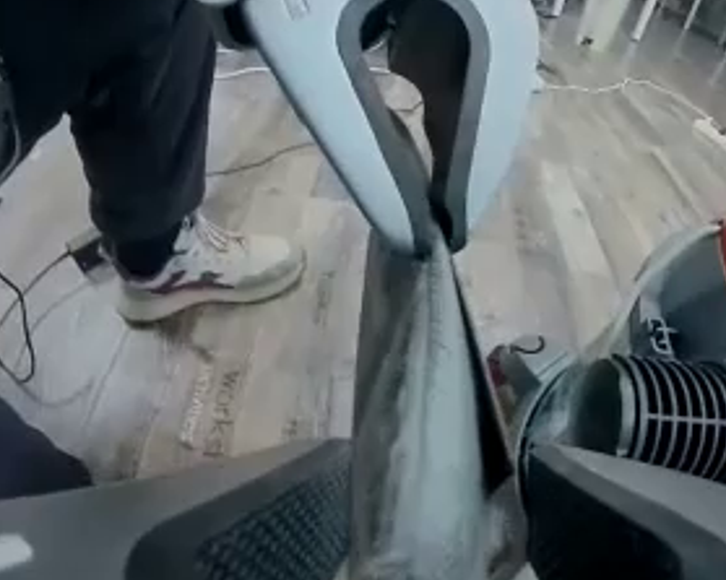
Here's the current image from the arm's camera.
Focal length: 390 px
the inlet @ (677,417) depth from viewpoint: 11 cm
point-to-point distance the spot at (703,287)–the inlet @ (677,417): 13 cm
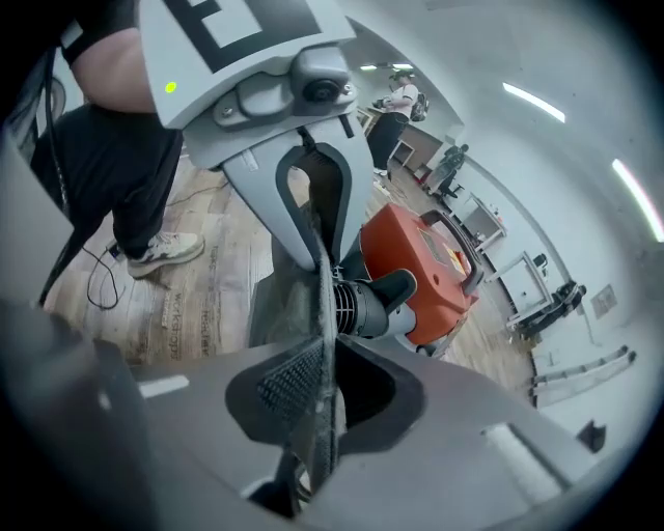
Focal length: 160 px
the ribbed inlet @ (344,308) depth from viewpoint: 14 cm
point-to-point distance the spot at (205,203)–the ribbed inlet @ (344,308): 80 cm
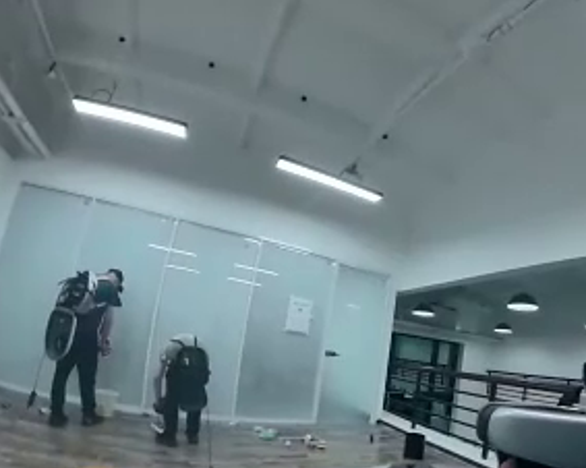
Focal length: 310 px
the spot at (232,452) depth from viewpoint: 263 cm
point-to-point distance the spot at (253,152)–the spot at (232,452): 383 cm
